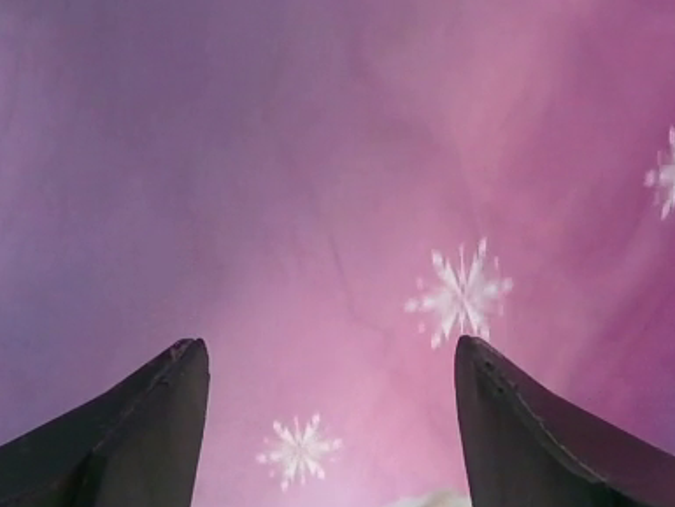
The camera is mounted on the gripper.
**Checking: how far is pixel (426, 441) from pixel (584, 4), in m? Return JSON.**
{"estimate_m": 0.18}

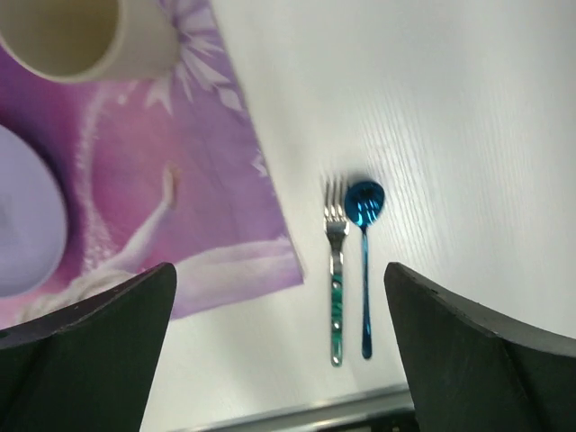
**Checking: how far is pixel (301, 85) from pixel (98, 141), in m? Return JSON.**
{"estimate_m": 0.21}

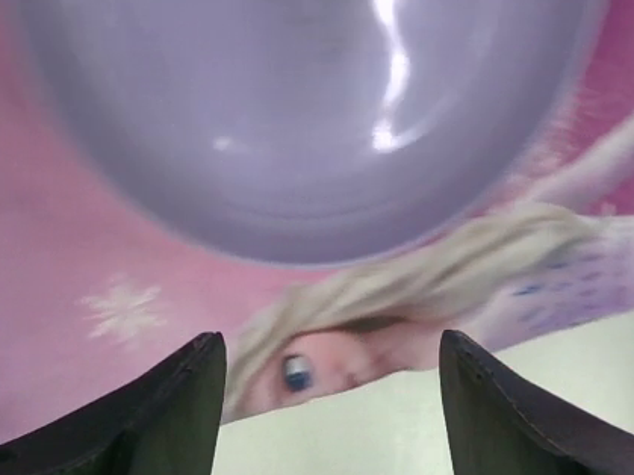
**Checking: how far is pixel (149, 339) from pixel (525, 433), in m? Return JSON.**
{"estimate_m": 0.20}

